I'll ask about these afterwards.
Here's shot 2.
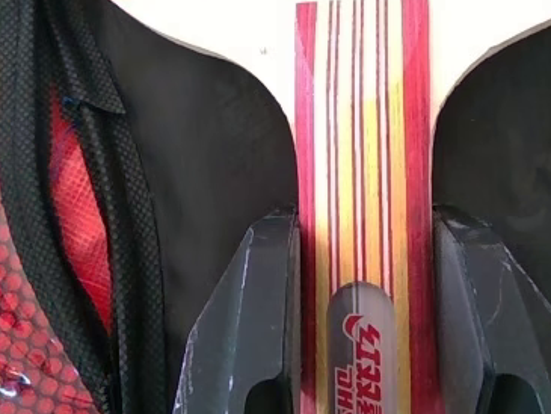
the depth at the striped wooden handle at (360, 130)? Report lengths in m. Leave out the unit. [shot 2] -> 0.109
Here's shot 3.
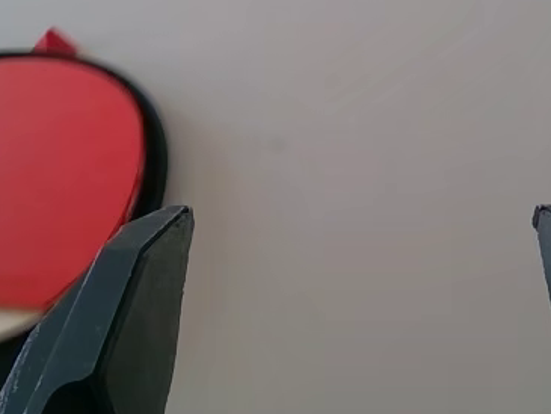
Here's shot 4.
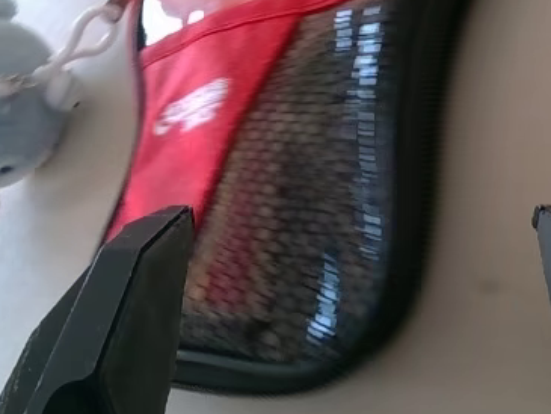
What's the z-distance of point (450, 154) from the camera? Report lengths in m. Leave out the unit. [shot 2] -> 0.115
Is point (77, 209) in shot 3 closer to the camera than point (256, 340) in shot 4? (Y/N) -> N
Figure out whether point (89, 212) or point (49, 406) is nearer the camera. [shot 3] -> point (49, 406)
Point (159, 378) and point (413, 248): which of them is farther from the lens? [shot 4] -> point (413, 248)
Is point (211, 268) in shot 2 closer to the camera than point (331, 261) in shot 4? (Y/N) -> Y
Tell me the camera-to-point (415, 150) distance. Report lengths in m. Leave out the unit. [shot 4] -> 0.154
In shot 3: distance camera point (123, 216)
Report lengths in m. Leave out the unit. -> 0.263
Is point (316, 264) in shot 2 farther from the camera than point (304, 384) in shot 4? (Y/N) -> N
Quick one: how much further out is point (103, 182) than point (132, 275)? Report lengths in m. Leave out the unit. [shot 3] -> 0.178
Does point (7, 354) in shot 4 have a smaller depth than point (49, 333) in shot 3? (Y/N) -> N
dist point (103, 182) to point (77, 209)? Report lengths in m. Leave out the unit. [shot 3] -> 0.017
